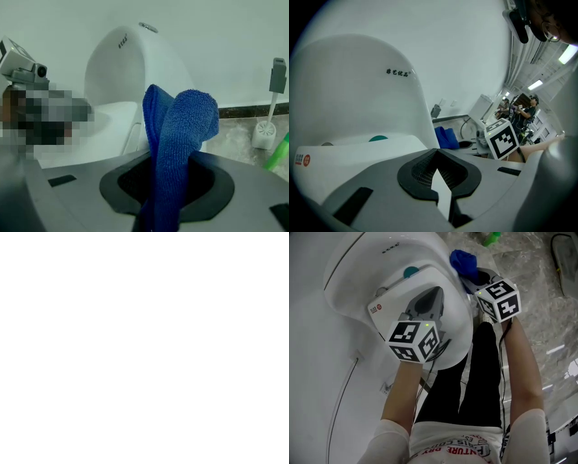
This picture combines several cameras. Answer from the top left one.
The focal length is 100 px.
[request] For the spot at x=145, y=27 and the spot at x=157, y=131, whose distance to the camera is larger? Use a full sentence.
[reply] Between the spot at x=145, y=27 and the spot at x=157, y=131, the one lying at greater depth is the spot at x=145, y=27.
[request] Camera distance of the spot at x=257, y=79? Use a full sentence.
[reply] From the look of it, the spot at x=257, y=79 is 24.0 centimetres from the camera.
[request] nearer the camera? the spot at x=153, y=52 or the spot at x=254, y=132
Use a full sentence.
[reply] The nearer to the camera, of the spot at x=153, y=52 and the spot at x=254, y=132, is the spot at x=153, y=52.
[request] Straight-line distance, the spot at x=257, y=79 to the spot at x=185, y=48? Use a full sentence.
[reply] As the crow flies, the spot at x=257, y=79 to the spot at x=185, y=48 is 39.0 centimetres.
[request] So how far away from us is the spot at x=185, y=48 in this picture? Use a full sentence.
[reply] The camera sees the spot at x=185, y=48 at a depth of 37.1 centimetres.
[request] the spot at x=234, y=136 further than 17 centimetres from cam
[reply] Yep.
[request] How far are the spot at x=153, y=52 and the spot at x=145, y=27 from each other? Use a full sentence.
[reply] The spot at x=145, y=27 lies at a distance from the spot at x=153, y=52 of about 8.3 centimetres.
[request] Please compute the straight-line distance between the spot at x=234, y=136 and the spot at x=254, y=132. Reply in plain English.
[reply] Straight-line distance, the spot at x=234, y=136 to the spot at x=254, y=132: 10.8 centimetres.
